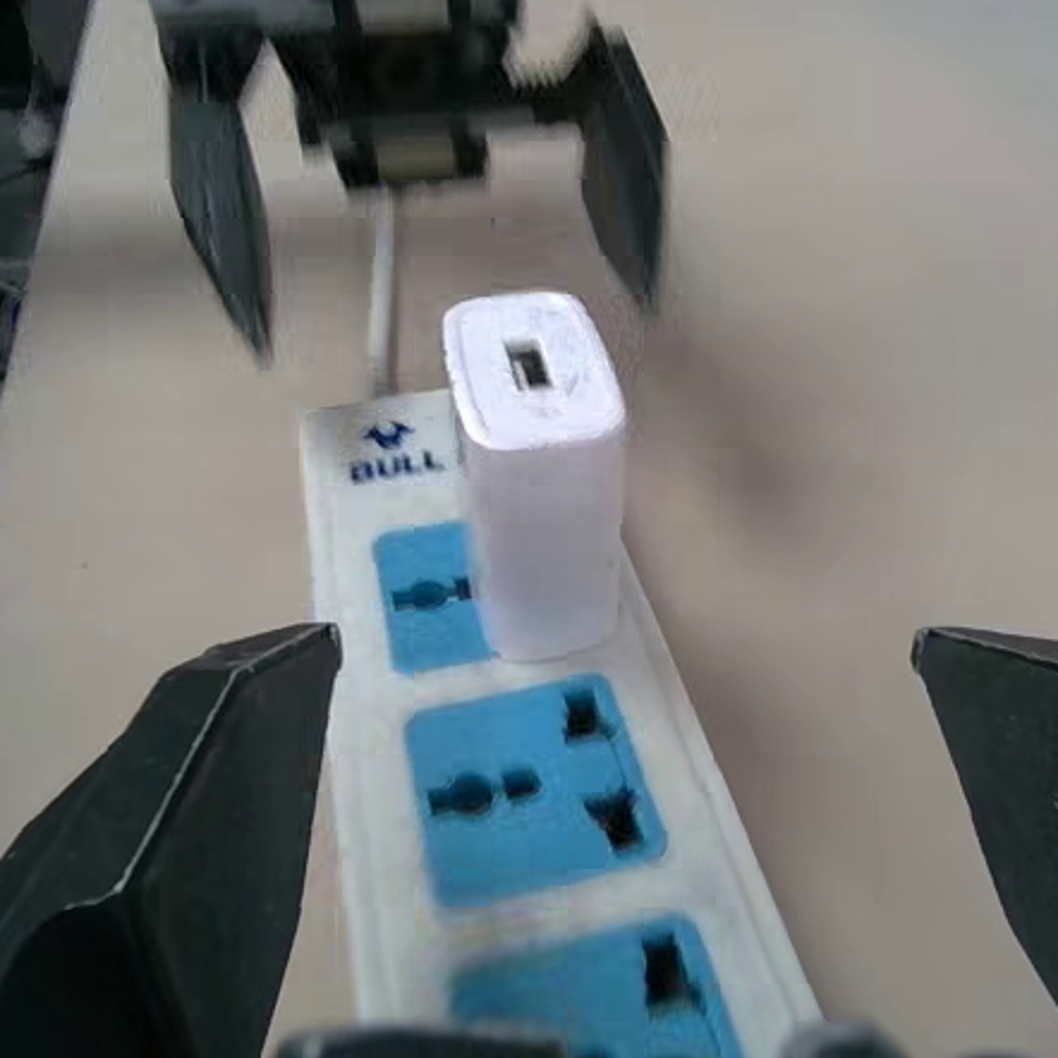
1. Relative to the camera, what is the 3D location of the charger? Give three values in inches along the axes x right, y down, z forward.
-0.1, -0.3, 5.4
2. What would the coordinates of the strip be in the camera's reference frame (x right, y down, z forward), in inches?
-0.2, 1.5, 5.7
